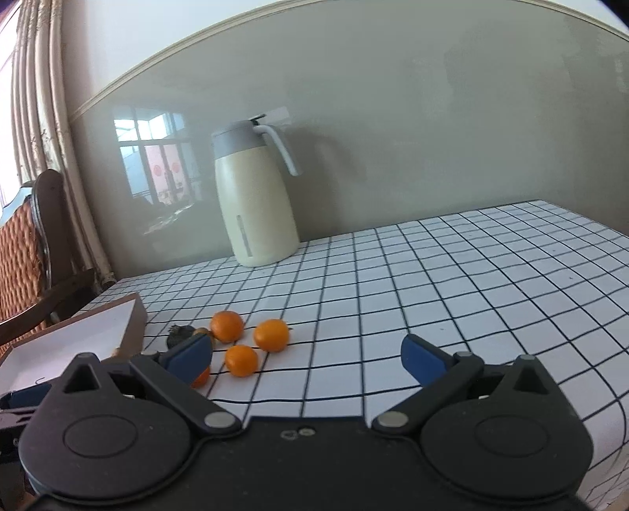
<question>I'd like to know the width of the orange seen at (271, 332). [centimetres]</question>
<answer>Something like 3.5 centimetres.</answer>
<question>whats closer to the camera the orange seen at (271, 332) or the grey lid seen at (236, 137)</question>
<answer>Pretty sure it's the orange.</answer>
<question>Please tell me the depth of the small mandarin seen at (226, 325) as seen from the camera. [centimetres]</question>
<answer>Approximately 31.2 centimetres.</answer>
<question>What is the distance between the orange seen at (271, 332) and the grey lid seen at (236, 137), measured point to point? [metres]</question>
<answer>Roughly 0.366 metres in a straight line.</answer>
